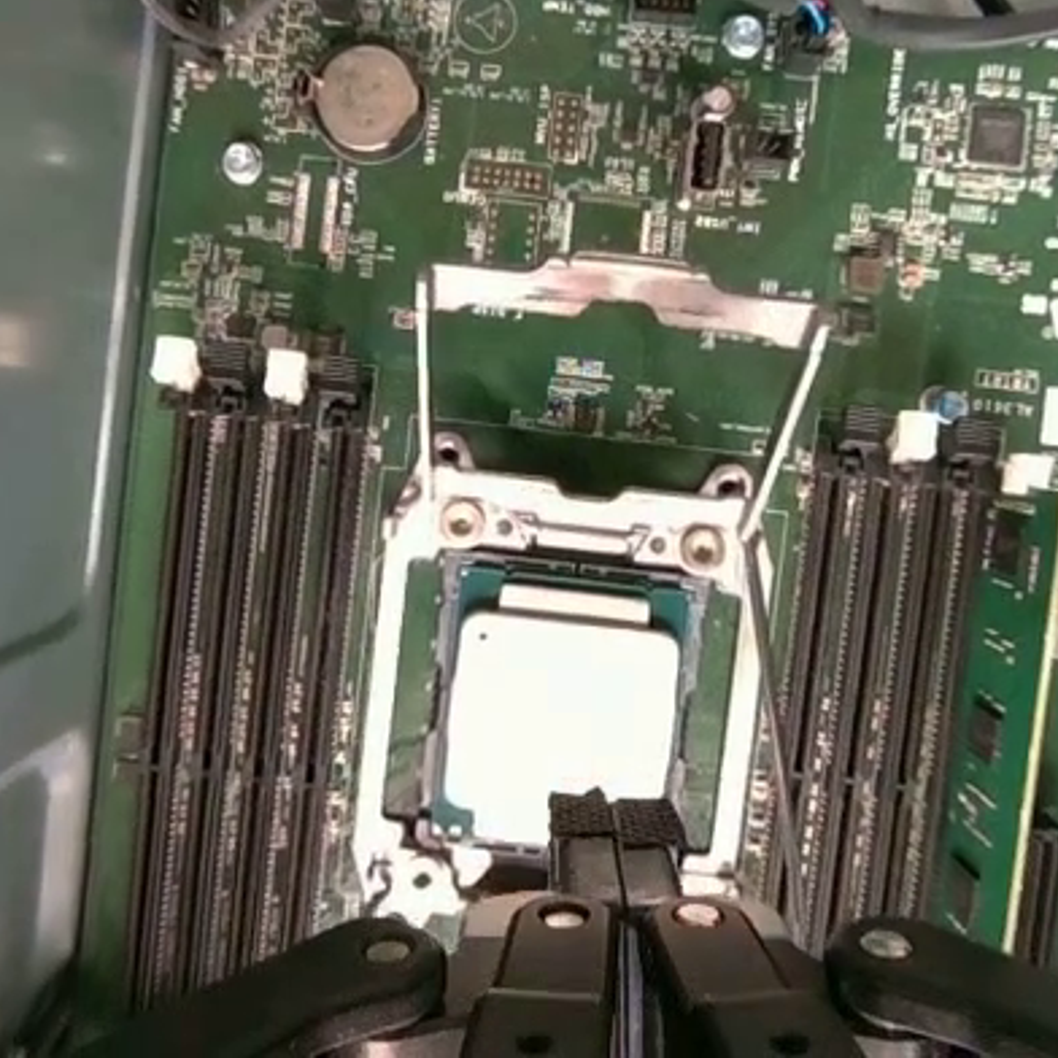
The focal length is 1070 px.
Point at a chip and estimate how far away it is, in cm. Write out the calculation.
Position in the image: (994, 125)
Edge pixels: (994, 167), (1001, 102)
Apparent span = sqrt((1001 - 994)^2 + (167 - 102)^2) = 65 px
True span: about 1.3 cm
Depth = focal length * true span / apparent span = 1070 * 1.3 / 65 = 21.4 cm
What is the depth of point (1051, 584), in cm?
17.7
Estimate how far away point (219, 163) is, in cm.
21.0
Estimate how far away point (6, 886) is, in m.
0.193
